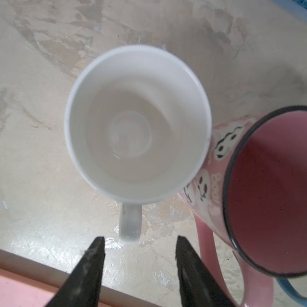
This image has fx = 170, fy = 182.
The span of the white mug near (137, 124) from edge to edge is 0.08 metres.
